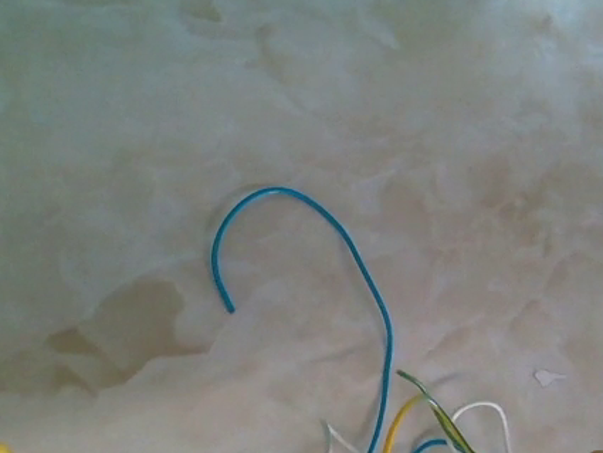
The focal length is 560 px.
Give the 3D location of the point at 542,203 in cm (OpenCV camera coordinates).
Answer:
(10.0, -0.9, 23.4)

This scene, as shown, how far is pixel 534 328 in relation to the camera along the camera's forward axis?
220mm

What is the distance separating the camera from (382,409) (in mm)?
188

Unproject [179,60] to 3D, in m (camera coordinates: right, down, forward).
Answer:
(-0.040, -0.054, 0.186)

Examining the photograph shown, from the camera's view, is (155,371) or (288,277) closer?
(155,371)

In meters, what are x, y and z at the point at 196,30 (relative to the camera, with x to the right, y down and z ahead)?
(-0.035, -0.065, 0.190)

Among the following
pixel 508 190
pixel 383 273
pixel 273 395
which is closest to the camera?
pixel 273 395

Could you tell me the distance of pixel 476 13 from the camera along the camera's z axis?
24.0 centimetres

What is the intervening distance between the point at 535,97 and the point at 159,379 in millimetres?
192

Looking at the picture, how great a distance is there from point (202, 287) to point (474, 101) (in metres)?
0.14

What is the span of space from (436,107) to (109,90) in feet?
0.40

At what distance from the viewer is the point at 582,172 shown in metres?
0.25

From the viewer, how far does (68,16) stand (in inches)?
6.90

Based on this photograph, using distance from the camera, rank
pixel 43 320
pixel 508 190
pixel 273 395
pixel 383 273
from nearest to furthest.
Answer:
pixel 43 320 → pixel 273 395 → pixel 383 273 → pixel 508 190

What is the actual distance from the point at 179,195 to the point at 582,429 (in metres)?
0.18

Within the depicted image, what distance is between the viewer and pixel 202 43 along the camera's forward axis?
0.19 metres

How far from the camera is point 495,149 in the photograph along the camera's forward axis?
230 mm

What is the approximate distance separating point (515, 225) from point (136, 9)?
0.16 meters

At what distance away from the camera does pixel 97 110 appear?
17.3 cm

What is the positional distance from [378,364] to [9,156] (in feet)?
0.44

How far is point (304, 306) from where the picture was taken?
18.5cm

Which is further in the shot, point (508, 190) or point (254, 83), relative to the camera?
point (508, 190)

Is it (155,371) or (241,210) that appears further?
(241,210)
